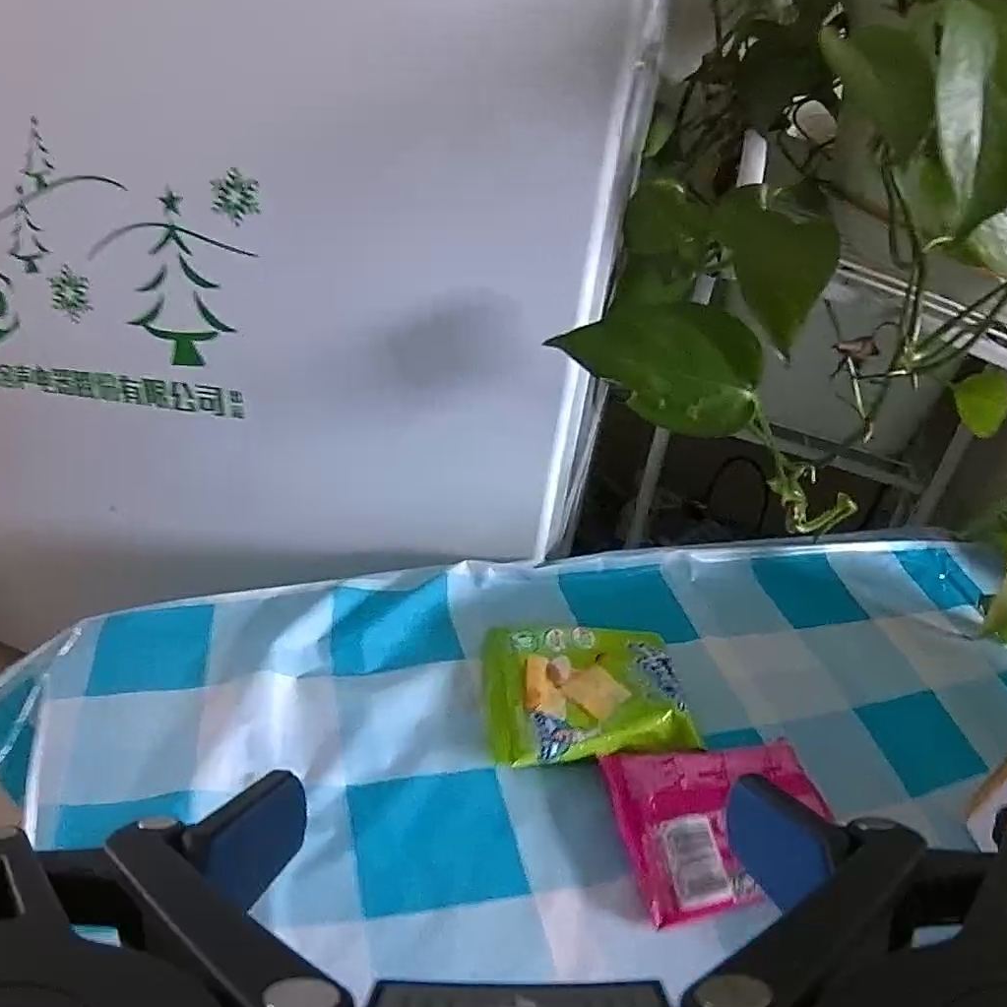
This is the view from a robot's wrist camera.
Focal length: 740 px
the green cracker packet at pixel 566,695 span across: 7.7 cm
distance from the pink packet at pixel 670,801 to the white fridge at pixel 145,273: 32.4 cm
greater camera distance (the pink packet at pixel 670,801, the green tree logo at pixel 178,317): the green tree logo
